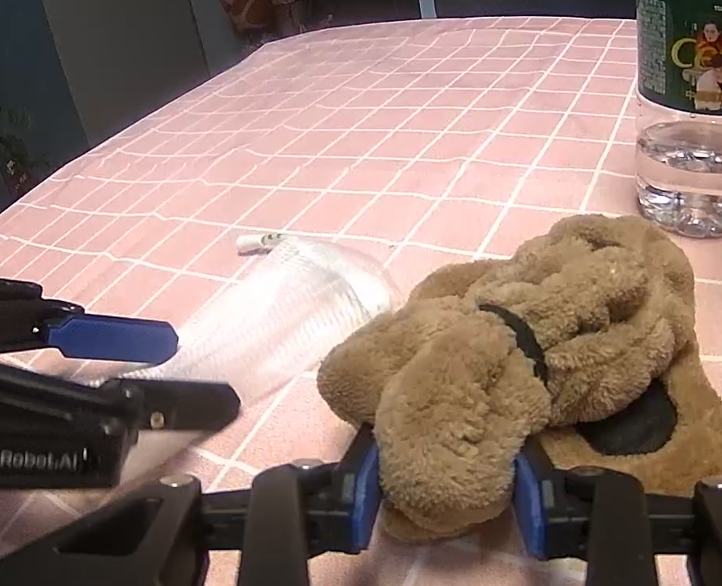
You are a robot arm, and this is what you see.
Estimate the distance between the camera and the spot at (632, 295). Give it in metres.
0.146
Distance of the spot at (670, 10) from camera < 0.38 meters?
yes
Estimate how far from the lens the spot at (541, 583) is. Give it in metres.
0.139
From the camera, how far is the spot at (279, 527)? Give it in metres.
0.086
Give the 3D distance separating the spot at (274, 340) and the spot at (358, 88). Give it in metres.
0.342
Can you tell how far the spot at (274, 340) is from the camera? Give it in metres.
0.246
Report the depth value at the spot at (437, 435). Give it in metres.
0.128
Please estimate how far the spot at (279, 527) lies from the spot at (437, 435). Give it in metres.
0.052
